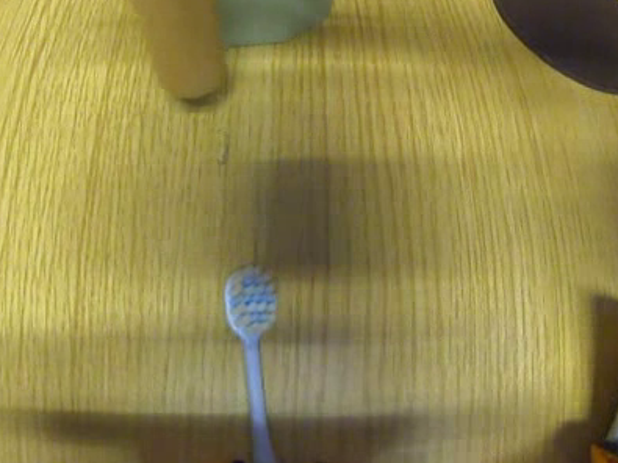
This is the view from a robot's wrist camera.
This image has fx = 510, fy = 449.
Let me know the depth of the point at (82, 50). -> I'd say 20.0 centimetres.
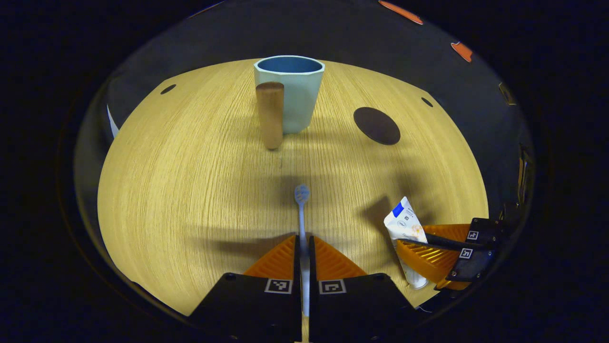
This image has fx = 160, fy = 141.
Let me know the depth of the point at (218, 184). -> I'd say 16.7 centimetres.
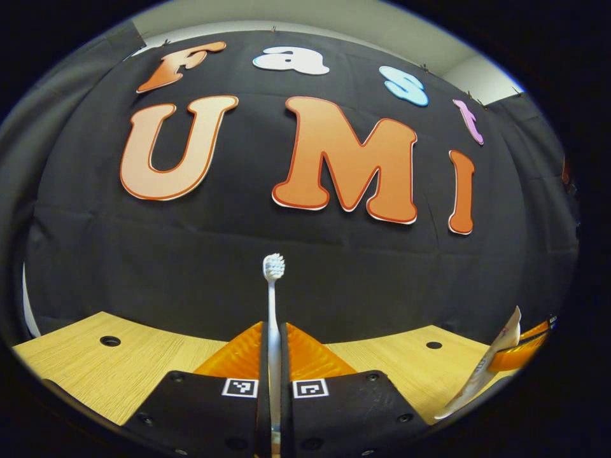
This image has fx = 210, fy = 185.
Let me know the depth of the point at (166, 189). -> I'd say 38.4 centimetres.
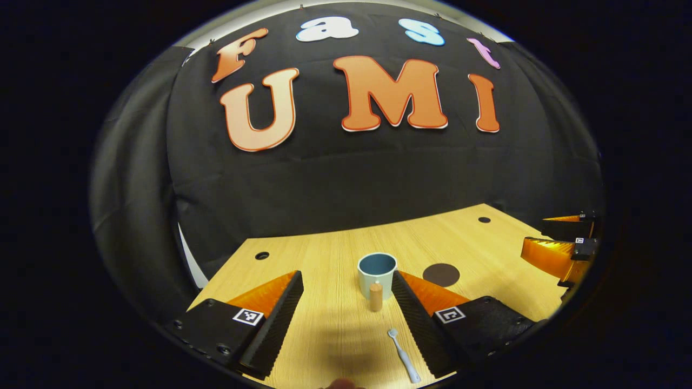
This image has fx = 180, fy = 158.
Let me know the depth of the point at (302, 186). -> I'd say 63.2 centimetres.
